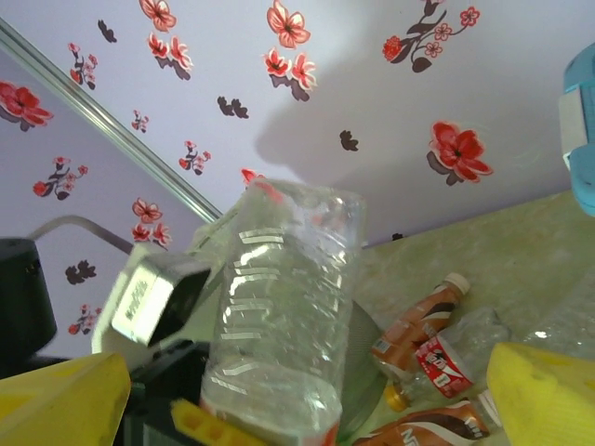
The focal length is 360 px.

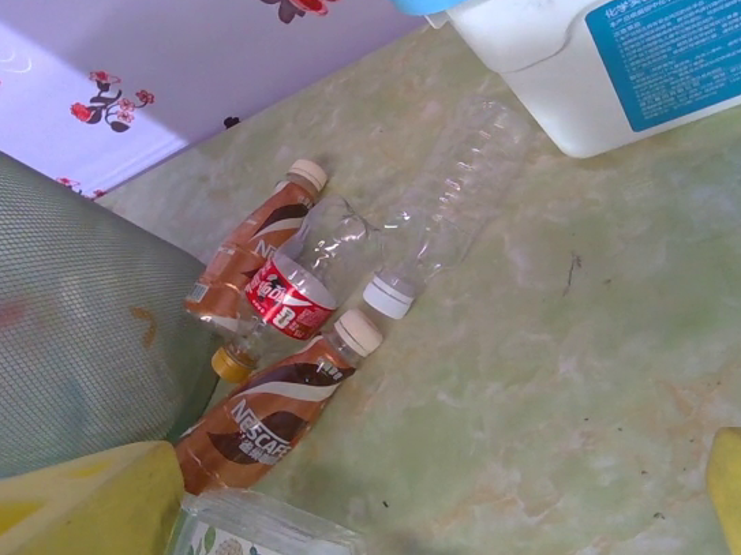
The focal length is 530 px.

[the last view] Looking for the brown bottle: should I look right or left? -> left
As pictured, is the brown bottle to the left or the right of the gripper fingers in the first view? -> right
